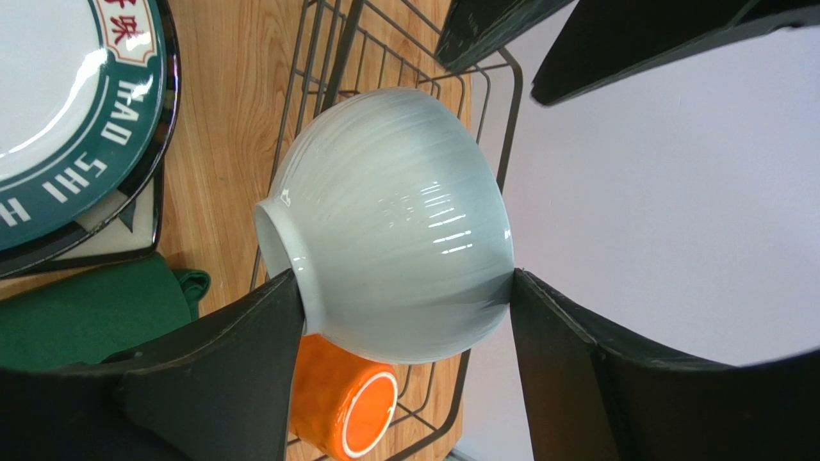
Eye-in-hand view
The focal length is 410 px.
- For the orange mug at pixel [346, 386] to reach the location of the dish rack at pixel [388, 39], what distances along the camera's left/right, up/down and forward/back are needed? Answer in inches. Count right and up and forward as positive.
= 1.1, 12.6, 4.8
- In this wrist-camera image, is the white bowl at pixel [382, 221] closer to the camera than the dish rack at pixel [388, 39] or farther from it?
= closer
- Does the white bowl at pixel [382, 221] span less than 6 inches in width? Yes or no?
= yes
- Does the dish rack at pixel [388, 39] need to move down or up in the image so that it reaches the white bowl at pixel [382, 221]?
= down
